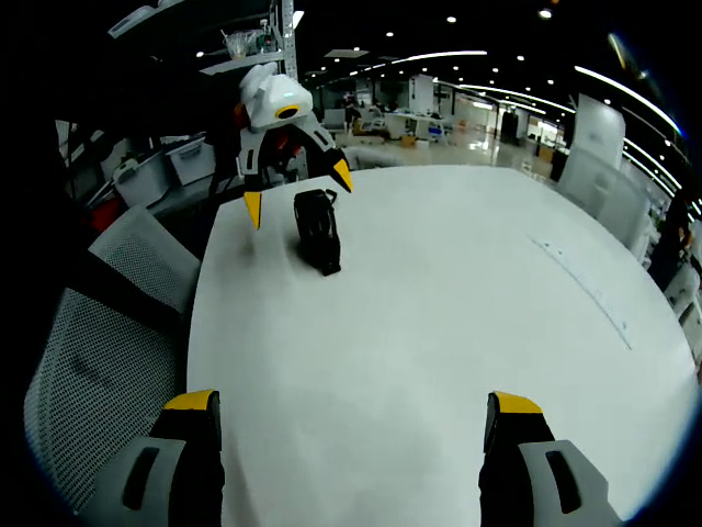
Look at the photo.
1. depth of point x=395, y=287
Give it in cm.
26.7cm, roughly.
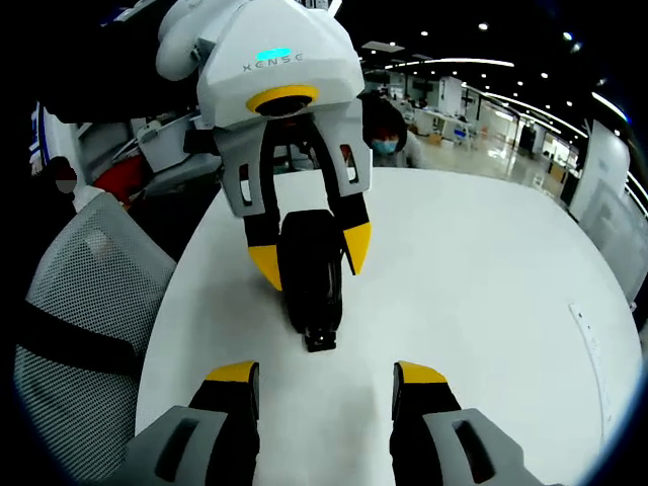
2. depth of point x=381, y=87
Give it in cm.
394.5cm, roughly.
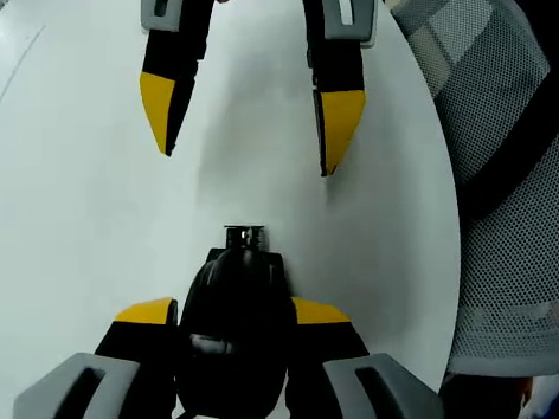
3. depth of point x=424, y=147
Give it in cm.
20.7cm, roughly.
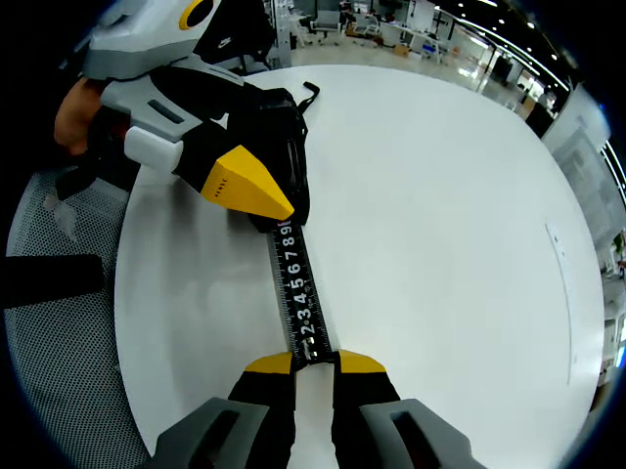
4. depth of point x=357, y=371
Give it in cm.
7.8cm, roughly.
